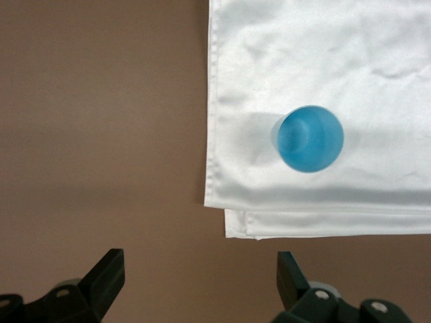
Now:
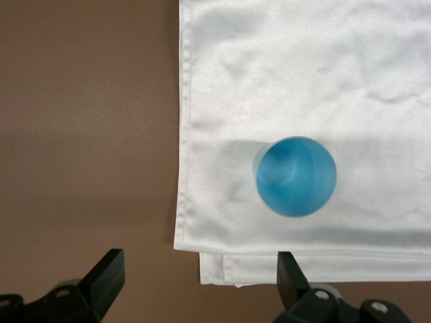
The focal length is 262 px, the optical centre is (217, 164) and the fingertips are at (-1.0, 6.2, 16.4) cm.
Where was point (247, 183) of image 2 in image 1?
[266, 150]
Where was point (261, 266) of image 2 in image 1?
[278, 221]
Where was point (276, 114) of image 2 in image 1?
[291, 89]
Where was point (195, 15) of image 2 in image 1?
[223, 3]
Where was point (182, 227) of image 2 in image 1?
[211, 187]
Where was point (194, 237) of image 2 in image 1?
[222, 196]
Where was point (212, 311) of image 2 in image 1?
[235, 261]
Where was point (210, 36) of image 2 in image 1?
[235, 22]
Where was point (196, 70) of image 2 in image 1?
[223, 52]
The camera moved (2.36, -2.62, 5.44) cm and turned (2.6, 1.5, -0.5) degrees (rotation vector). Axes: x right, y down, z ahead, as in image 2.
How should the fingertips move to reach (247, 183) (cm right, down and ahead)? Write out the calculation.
In image 1: (266, 150)
Lens distortion: small
Corrected for the turn = (266, 150) rotated by (-2.6, -1.5, 0.5) degrees = (259, 162)
Shift in y = 162 - 183 = -21 px
Pixels from centre = 162 - 164 = -2 px
Depth = (focal length * move down - pixels from centre * move ahead) / shift = (262 * (-2.62) - (-2) * 5.44) / (-21) = (-686.44 - (-10.88)) / (-21) = -675.56 / (-21) = 32.2 cm
Right of the camera = (x - centre x) * depth / focal length = (247 - 217) * 32.2 / 262 = 3.7 cm
Down from the camera = (y - centre y) * depth / focal length = (183 - 164) * 32.2 / 262 = 2.3 cm
From the fingertips = (right, down, depth) - fingertips = (3.7, 2.3, 32.2) - (-1.0, 6.2, 16.4) = (4.7, -3.9, 15.8) cm
Between the fingers? no
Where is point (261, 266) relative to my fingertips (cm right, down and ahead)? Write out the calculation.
In image 1: (278, 221)
Lens distortion: small
Corrected for the turn = (278, 221) rotated by (-2.6, -1.5, 0.5) degrees = (271, 234)
Shift in y = 234 - 266 = -32 px
Pixels from centre = 234 - 164 = 70 px
Depth = (focal length * move down - pixels from centre * move ahead) / shift = (262 * (-2.62) - 70 * 5.44) / (-32) = (-686.44 - 380.8) / (-32) = -1067.24 / (-32) = 33.4 cm
Right of the camera ~ 5.7 cm
Down from the camera ~ 13.2 cm
From the fingertips = (right, down, depth) - fingertips = (5.7, 13.2, 33.4) - (-1.0, 6.2, 16.4) = (6.7, 7.0, 17.0) cm
Between the fingers? no
